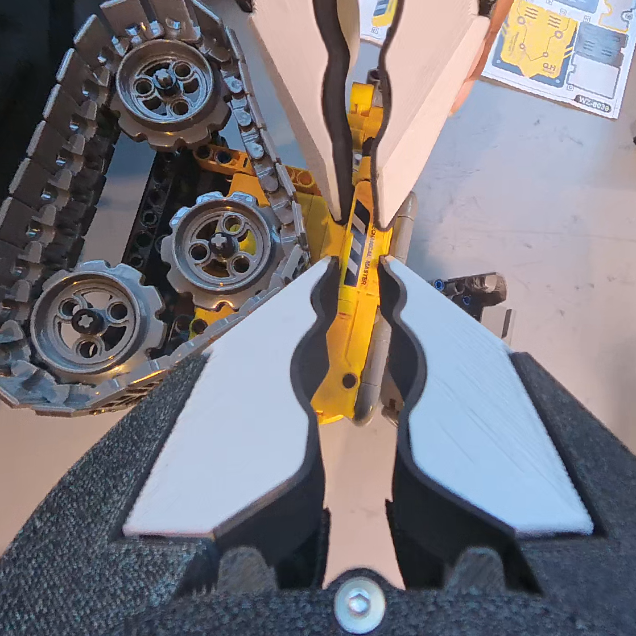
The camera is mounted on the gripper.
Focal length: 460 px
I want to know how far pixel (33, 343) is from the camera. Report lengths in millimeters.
~141mm

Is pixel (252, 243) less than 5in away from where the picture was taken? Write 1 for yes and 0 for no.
0

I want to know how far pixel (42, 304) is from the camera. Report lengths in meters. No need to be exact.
~0.14m

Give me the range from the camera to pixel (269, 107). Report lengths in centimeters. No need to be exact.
~30cm

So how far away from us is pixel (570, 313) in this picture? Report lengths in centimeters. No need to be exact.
~27cm

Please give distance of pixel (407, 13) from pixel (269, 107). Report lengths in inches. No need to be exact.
~8in

